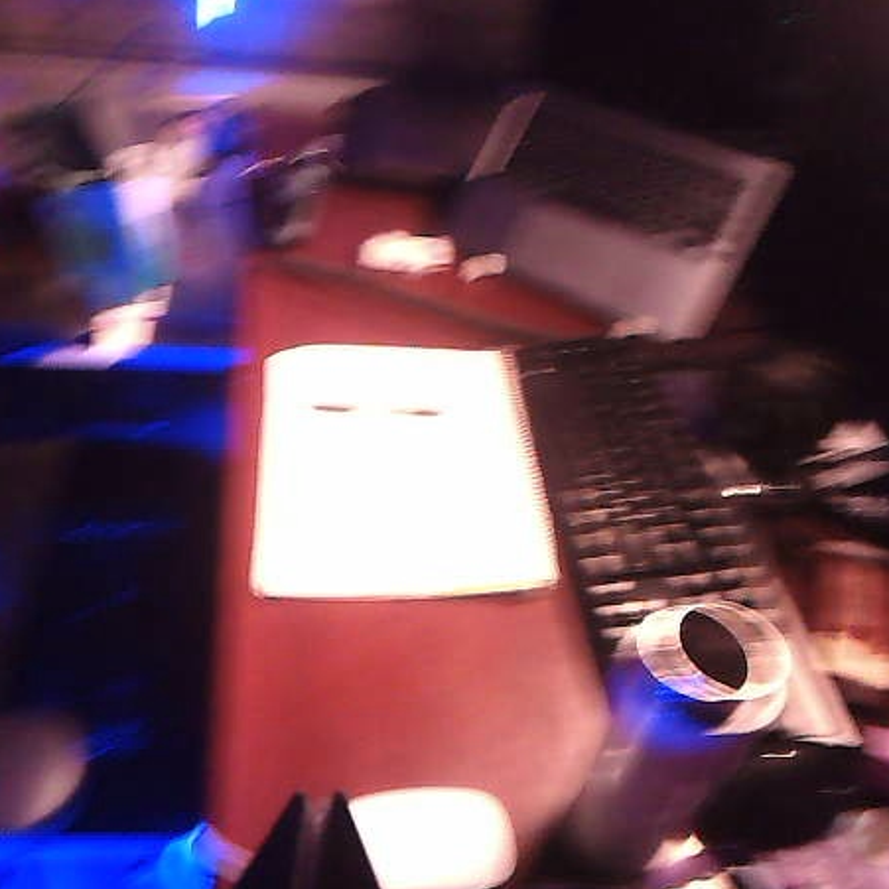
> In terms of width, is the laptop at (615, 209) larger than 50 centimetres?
no
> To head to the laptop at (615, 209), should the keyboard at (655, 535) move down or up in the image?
up
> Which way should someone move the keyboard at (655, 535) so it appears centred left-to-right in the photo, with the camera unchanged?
left
